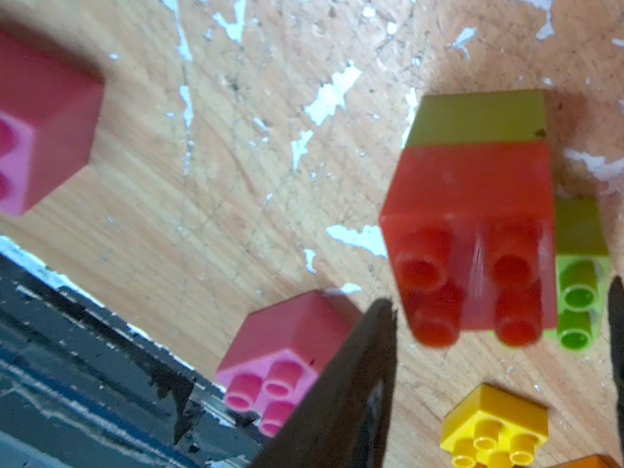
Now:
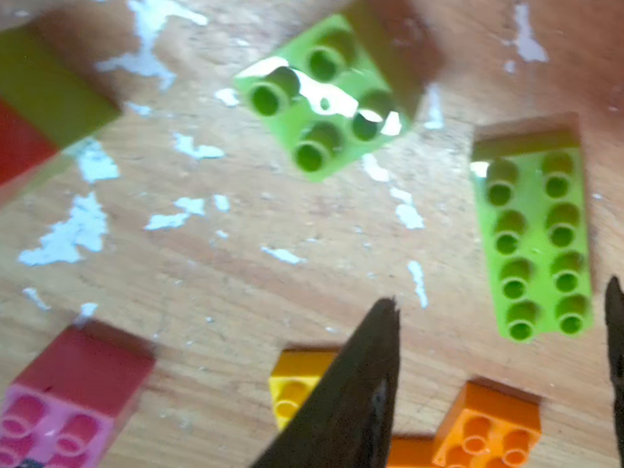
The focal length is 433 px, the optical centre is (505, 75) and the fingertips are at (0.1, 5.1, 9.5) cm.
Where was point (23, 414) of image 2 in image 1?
[286, 378]
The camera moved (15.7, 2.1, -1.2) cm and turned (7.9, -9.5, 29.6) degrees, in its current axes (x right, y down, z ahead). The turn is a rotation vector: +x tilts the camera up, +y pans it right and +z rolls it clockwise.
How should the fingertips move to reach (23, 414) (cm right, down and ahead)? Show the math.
In image 1: (286, 378)
Lens distortion: small
With the camera's turn undone = (286, 378) rotated by (-7.9, 9.5, -29.6) degrees = (549, 520)
Parallax in x = 549 - 23 = 526 px
Pixels from centre = 549 - 505 = 44 px
Depth = (focal length * move right - pixels from centre * move ahead) / parallax = (433 * 15.7 - 44 * (-1.2)) / 526 = (6798.1 - (-52.8)) / 526 = 6850.9 / 526 = 13.0 cm
Right of the camera: about -14.5 cm
Down from the camera: about 9.5 cm
From the fingertips = (right, down, depth) - fingertips = (-14.5, 9.5, 13.0) - (0.1, 5.1, 9.5) = (-14.6, 4.4, 3.5) cm
Is that point where the fingertips would close? no
